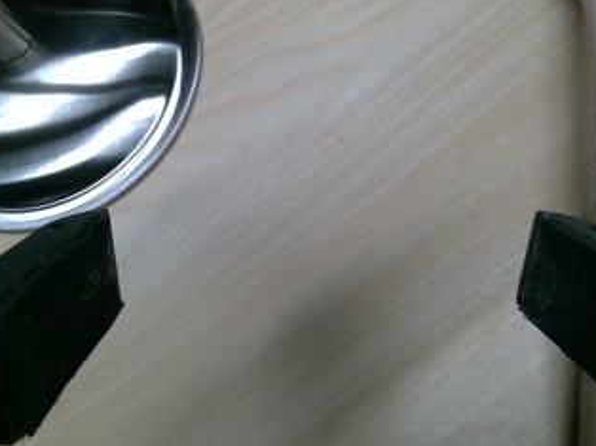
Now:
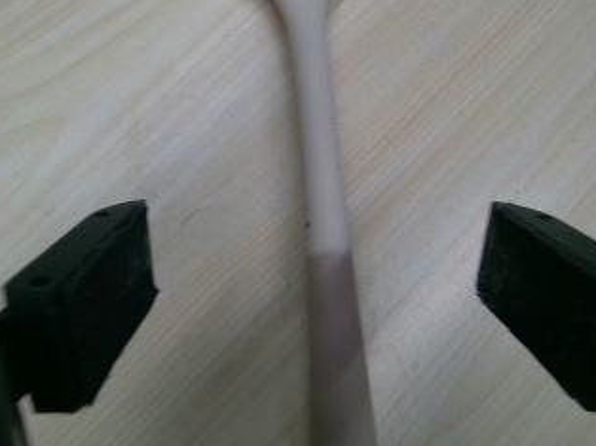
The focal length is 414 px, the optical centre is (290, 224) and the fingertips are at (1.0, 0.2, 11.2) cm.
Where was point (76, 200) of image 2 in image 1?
[365, 132]
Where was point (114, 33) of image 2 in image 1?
out of view
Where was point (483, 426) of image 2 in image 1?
out of view
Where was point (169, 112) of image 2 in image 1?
[452, 67]
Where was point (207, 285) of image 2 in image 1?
[476, 222]
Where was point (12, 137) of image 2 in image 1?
[315, 75]
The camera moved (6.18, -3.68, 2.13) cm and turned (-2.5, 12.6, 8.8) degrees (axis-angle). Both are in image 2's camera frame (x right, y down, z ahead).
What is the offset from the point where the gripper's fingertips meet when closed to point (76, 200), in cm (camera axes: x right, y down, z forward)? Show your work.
Same point in image 1: (365, 132)
Lens distortion: small
With the camera's turn undone = (365, 132) rotated by (2.5, -12.6, -8.8) degrees = (258, 111)
Parallax in x = 258 − 76 = 182 px
Pixels from centre = 258 − 290 = -32 px
Depth = (focal length × move right − pixels from centre × move ahead) / parallax = (414 × 6.18 − (-32) × 2.13) / 182 = (2558.52 − (-68.16)) / 182 = 2626.68 / 182 = 14.4 cm
Right of the camera = (x − centre x) × depth / focal length = (76 − 290) × 14.4 / 414 = -7.4 cm
Down from the camera = (y − centre y) × depth / focal length = (200 − 224) × 14.4 / 414 = -0.8 cm
Offset = (right, down, depth) − fingertips = (-7.4, -0.8, 14.4) − (1.0, 0.2, 11.2) = (-8.4, -1.0, 3.2) cm
Between the fingers? no
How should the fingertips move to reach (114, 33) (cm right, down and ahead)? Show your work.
Same point in image 1: out of view, so can't triangulate
Estimated depth ≈ 15.6 cm
Right of the camera = (x − centre x) × depth / focal length = (114 − 290) × 15.6 / 414 = -6.6 cm
Down from the camera = (y − centre y) × depth / focal length = (33 − 224) × 15.6 / 414 = -7.2 cm
Offset = (right, down, depth) − fingertips = (-6.6, -7.2, 15.6) − (1.0, 0.2, 11.2) = (-7.6, -7.4, 4.4) cm
Between the fingers? no
